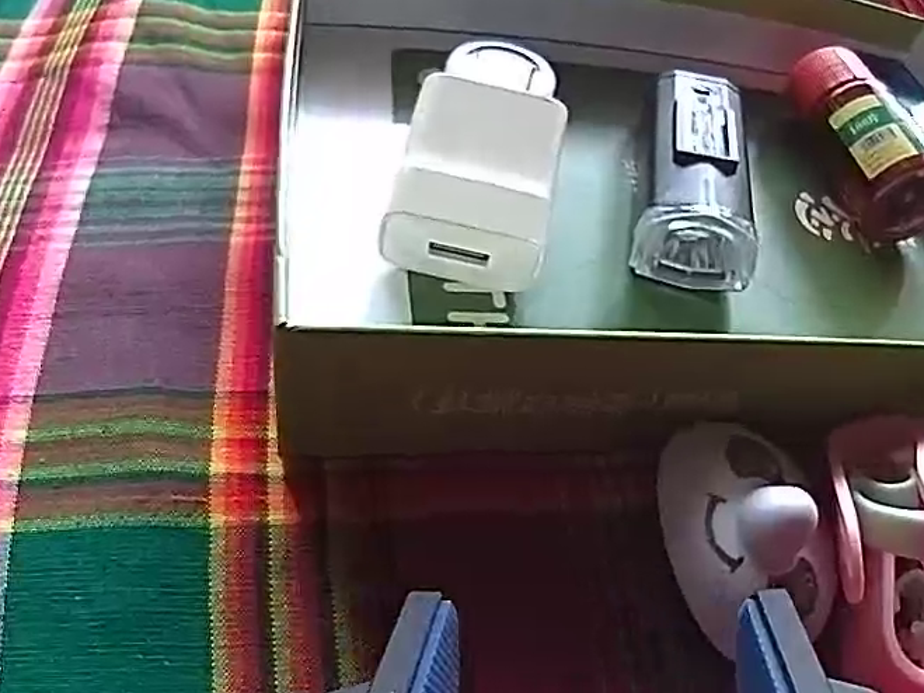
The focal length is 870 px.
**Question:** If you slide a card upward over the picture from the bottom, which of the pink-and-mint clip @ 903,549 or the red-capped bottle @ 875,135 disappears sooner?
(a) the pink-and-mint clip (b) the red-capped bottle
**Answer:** (a)

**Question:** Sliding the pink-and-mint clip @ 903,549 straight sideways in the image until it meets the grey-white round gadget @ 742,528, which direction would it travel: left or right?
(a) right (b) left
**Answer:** (b)

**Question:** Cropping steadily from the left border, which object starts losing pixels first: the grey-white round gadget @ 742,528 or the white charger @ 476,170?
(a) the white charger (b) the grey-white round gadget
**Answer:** (a)

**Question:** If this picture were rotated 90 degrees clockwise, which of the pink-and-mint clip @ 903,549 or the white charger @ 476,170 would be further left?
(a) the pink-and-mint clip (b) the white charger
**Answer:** (a)

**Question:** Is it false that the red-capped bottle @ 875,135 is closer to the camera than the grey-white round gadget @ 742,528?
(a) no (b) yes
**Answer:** (b)

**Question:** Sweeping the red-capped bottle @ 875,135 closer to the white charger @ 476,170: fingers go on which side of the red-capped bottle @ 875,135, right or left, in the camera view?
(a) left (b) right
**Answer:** (b)

